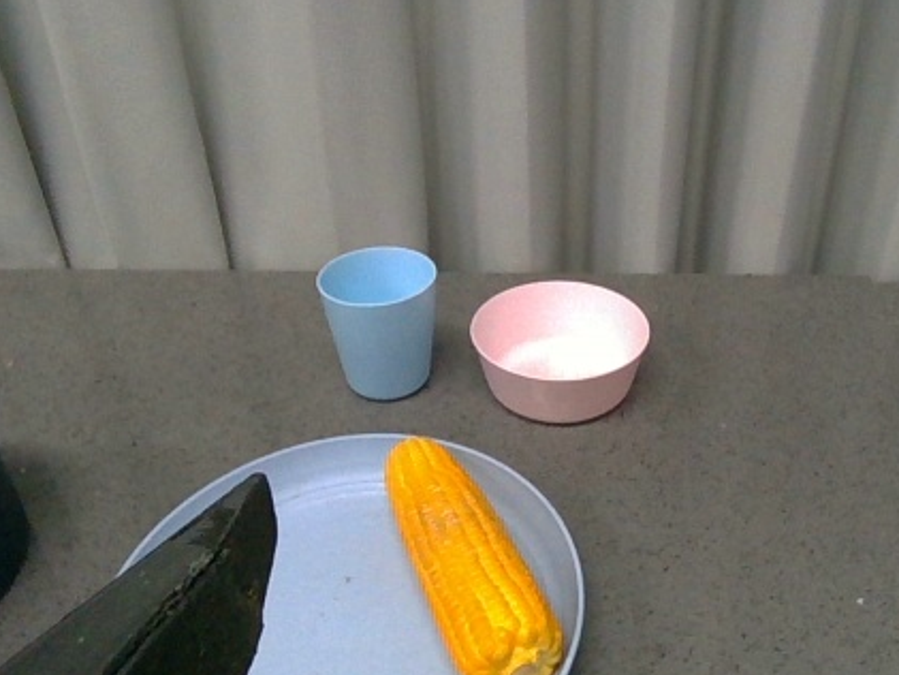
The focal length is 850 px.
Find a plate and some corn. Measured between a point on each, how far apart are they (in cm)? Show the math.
Plate: pixel (327, 658), depth ≈ 39.7 cm
Corn: pixel (470, 567), depth ≈ 38.5 cm
Offset across the image ≈ 8.3 cm
Depth offset = 39.7 - 38.5 = 1.2 cm
Total distance = sqrt(offset across the image^2 + depth offset^2) = sqrt(8.3^2 + 1.2^2) = 8.4 cm
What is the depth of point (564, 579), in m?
0.411
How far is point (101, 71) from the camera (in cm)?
63.9
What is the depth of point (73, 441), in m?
0.543
